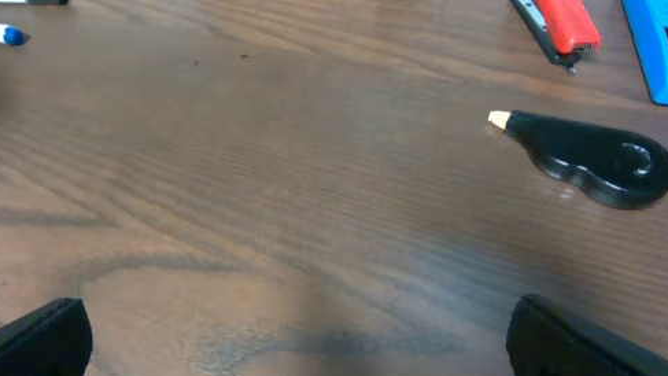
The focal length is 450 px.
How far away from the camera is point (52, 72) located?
33.4cm

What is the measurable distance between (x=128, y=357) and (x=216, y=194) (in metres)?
0.099

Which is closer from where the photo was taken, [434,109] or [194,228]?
[194,228]

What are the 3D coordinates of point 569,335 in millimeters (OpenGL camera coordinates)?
(39, -25, -79)

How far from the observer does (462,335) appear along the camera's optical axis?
8.45 inches

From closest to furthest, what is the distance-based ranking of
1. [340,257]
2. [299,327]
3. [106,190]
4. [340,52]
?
[299,327] → [340,257] → [106,190] → [340,52]

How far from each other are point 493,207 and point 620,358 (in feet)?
0.621

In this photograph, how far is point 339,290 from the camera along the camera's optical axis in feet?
0.746

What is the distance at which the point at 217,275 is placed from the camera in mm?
232

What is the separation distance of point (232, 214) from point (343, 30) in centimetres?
18.8

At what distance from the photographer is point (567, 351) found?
0.258 feet

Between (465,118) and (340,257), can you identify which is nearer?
(340,257)

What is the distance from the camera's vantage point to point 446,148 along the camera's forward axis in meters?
0.282

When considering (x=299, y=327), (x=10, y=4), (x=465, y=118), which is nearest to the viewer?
(x=299, y=327)

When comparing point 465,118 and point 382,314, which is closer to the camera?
point 382,314

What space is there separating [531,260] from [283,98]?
0.184 m

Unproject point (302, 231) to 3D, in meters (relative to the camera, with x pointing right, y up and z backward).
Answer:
(-0.018, -0.024, -0.247)

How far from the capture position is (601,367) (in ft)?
0.237

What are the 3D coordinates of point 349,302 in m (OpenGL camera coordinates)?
(0.007, -0.056, -0.224)

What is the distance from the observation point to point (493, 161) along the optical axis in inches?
10.84

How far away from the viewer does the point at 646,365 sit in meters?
0.070

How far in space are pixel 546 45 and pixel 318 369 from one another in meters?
0.273

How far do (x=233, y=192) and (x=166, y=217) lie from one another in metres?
0.041
